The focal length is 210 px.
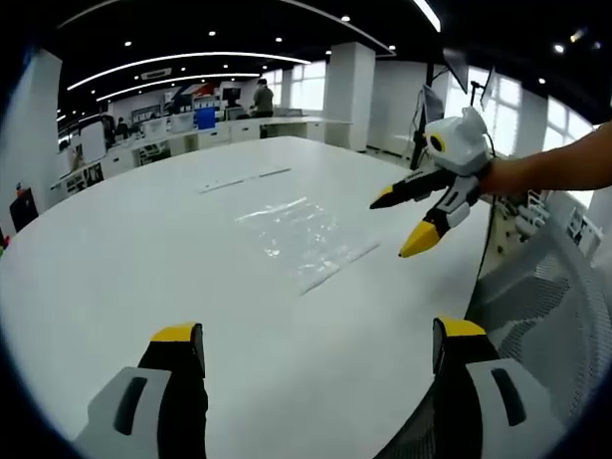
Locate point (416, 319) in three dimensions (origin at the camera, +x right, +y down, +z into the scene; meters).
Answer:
(0.130, 0.107, 0.210)

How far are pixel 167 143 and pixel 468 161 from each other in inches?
168.14

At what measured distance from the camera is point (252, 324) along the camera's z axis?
0.205 meters

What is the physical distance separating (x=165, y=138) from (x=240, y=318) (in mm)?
2273

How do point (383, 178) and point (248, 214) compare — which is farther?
point (383, 178)

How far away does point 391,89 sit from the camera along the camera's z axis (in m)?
3.730

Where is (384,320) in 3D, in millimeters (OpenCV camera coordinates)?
(88, 103, 213)

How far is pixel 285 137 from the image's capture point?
4.098ft

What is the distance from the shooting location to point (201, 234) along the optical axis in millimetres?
337

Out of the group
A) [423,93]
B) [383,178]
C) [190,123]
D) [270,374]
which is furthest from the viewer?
[190,123]

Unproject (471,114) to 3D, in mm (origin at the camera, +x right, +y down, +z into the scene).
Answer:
(198, -140, 166)

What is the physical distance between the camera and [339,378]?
156mm

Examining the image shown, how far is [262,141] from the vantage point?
1124 mm

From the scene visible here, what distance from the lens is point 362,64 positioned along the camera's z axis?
330.1 cm

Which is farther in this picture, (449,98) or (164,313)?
(449,98)

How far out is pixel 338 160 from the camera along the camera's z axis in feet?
2.589

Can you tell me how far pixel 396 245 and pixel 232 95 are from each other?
226.23 inches

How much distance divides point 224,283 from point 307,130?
10.628ft

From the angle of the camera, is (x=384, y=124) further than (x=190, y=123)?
Yes

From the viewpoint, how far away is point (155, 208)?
16.32 inches

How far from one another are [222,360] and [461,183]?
0.329 metres

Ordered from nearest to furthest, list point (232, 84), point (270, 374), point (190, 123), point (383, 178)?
1. point (270, 374)
2. point (383, 178)
3. point (190, 123)
4. point (232, 84)

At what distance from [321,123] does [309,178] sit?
310.6 centimetres
